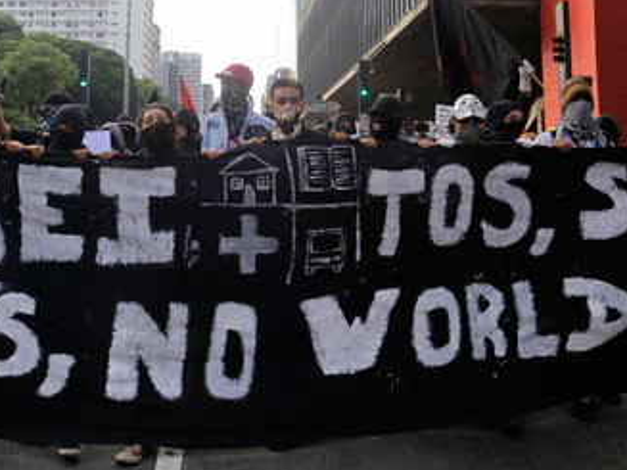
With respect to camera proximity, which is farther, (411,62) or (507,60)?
(411,62)

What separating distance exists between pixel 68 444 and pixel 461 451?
211 cm

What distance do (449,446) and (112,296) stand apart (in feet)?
6.82

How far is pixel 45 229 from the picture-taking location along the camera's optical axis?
10.0ft

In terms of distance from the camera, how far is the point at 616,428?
12.5ft

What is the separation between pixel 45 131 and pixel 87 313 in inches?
139

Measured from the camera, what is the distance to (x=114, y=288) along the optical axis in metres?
3.06

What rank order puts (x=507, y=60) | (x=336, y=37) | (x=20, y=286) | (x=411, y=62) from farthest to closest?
(x=336, y=37)
(x=411, y=62)
(x=507, y=60)
(x=20, y=286)

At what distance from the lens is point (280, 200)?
10.4 ft

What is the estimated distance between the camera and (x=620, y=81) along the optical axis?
15.3m

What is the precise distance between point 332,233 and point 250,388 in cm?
92

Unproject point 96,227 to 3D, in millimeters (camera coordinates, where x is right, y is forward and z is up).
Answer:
(-1190, 3084, 51)

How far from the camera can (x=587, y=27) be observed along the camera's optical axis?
15.5 metres

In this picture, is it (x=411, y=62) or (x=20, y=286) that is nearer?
(x=20, y=286)

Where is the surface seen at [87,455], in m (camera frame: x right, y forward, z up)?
(-1.24, 3.21, -1.18)

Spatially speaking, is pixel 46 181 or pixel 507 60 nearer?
pixel 46 181

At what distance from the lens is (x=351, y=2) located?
110 ft

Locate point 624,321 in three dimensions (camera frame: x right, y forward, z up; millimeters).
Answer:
(1713, 3410, -455)

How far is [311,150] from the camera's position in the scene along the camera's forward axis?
325cm

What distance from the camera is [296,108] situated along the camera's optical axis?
4.20 meters

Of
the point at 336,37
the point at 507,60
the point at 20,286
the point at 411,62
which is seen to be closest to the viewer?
the point at 20,286

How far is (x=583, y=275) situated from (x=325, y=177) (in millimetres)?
1549

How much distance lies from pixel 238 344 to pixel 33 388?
42.3 inches
